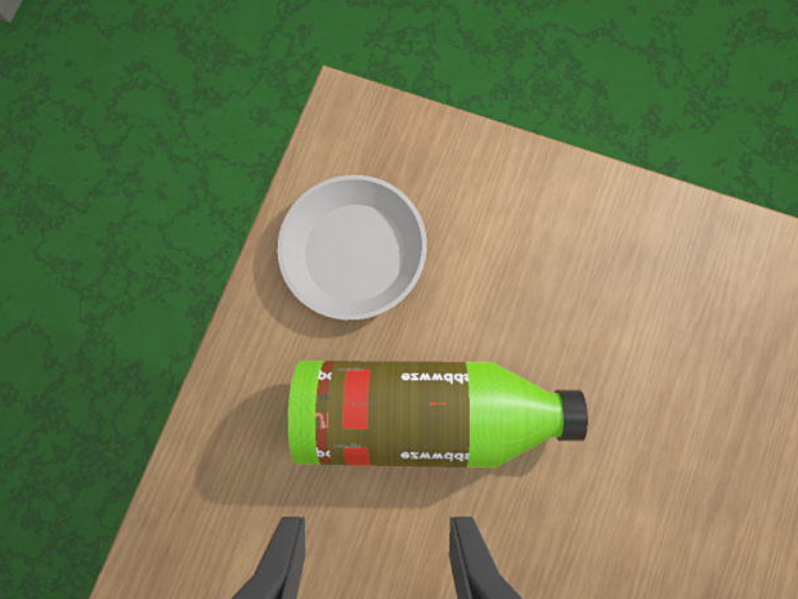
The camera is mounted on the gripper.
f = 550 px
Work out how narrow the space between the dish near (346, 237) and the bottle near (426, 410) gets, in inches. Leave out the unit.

1.1

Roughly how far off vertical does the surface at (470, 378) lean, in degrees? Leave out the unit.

48

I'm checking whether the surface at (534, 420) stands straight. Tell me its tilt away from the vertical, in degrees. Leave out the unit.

60

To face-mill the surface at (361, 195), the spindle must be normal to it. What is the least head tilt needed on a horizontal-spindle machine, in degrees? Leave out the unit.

39

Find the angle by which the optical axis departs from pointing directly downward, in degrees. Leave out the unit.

11

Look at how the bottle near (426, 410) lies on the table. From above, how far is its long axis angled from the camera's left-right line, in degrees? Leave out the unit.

0

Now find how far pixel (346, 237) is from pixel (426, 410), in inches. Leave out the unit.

5.5

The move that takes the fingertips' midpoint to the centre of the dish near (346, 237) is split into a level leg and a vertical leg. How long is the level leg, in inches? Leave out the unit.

5.4

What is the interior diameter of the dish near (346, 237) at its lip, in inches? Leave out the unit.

3.7

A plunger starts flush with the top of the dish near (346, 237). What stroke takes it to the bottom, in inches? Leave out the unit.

0.6

